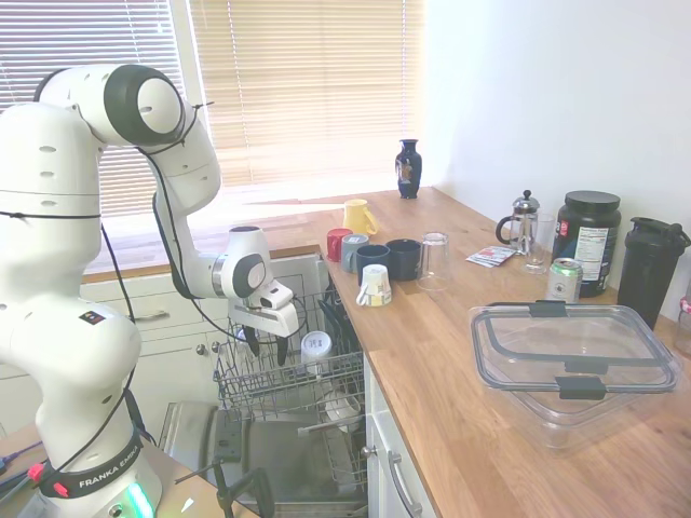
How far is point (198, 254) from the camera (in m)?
0.889
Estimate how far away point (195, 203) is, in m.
0.733
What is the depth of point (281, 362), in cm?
103.0
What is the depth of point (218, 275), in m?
0.842
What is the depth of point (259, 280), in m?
0.892
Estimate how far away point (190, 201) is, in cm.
72.7
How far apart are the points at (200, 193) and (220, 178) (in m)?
0.049
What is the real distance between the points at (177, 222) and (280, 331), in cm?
34.0
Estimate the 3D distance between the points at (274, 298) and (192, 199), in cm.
30.5
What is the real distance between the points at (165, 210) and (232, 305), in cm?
34.7
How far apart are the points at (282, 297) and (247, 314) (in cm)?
12.8
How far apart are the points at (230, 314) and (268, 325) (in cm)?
12.8
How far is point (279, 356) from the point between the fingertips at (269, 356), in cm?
5.2
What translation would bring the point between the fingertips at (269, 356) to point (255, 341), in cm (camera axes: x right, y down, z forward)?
-3.7, -3.7, 0.7
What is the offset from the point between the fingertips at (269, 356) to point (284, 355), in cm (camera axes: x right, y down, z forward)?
4.3, -1.0, -3.2
